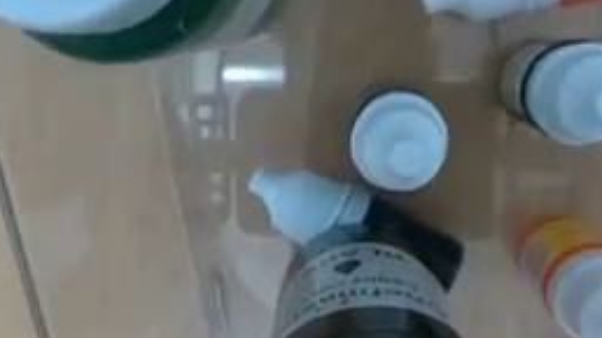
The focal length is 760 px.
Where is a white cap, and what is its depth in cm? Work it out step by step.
Location: (400, 136)
Edge pixels: (399, 92), (399, 189)
Size in pixels = 189 - 92 = 97 px
Actual size ≈ 1.7 cm
Depth = focal length × actual size / size in pixels = 760 × 1.7 / 97 = 13.3 cm
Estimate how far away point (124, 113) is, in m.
0.173
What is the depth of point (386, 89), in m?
0.166
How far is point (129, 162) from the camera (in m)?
0.176
